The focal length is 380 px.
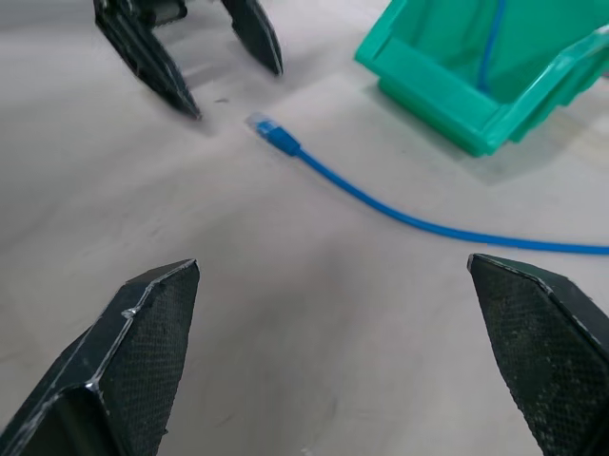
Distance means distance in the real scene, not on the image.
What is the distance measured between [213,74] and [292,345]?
18.8cm

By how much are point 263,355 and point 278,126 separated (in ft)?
0.457

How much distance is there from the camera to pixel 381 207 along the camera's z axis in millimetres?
198

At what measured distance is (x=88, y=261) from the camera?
15.9cm

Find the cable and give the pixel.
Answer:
[380,204]

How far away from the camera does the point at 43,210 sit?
0.171 metres

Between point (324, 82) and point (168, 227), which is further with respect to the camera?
point (324, 82)

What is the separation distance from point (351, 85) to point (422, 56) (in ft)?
0.165

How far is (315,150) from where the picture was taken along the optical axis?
0.220 m

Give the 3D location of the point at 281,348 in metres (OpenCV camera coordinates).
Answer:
(-0.007, 0.045, 0.141)

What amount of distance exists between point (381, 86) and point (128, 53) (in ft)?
0.537

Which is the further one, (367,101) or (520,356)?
(367,101)

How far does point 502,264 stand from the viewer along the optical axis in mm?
86

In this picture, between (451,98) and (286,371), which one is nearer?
(286,371)

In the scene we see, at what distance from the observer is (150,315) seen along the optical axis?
0.071 m

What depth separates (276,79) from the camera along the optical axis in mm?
256

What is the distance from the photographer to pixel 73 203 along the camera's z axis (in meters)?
0.176

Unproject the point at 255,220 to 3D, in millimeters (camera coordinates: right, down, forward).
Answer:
(-22, -3, 184)
